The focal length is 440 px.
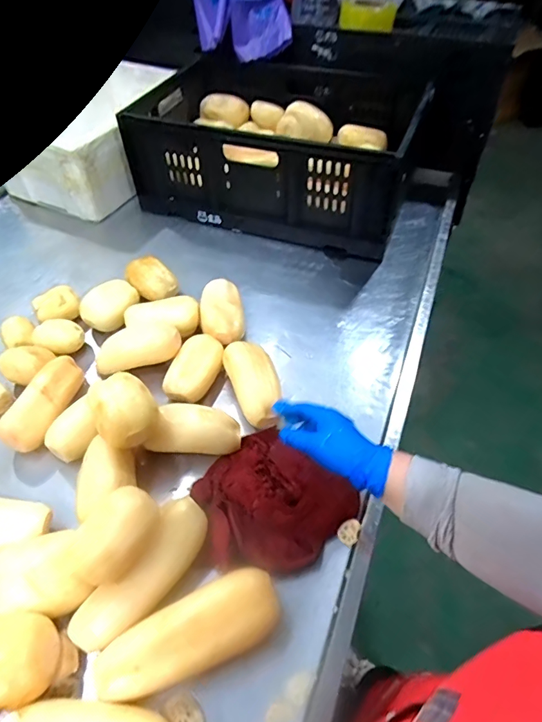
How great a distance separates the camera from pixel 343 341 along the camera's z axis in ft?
2.63

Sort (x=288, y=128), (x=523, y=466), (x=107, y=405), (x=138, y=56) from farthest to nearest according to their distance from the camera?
(x=523, y=466)
(x=138, y=56)
(x=288, y=128)
(x=107, y=405)

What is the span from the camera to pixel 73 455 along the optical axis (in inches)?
24.52

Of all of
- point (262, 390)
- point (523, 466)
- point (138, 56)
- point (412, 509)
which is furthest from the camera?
point (523, 466)

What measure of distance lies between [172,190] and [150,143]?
10.5cm

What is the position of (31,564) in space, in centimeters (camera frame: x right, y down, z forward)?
(-26.6, 22.6, 49.1)

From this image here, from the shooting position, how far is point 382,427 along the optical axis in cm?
67.6

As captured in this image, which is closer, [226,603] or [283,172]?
[226,603]

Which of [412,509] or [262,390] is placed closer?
[412,509]

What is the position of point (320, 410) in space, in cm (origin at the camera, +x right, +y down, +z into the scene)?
(6.2, 6.2, 55.1)

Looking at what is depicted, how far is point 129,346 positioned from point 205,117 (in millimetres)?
804

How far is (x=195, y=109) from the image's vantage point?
49.23 inches

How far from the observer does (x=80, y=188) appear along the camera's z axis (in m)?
1.01

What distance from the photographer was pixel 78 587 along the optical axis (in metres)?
0.48

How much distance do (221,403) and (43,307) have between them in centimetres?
37.6

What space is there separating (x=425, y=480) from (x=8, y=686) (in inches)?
17.68

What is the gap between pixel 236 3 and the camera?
1.05 meters

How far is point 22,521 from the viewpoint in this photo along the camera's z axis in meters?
0.56

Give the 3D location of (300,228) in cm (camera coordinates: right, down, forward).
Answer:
(6.5, -29.6, 98.2)

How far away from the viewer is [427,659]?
1256mm

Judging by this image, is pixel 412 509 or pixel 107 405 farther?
pixel 107 405

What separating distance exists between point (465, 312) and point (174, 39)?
1440 mm

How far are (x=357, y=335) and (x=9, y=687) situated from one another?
669 millimetres
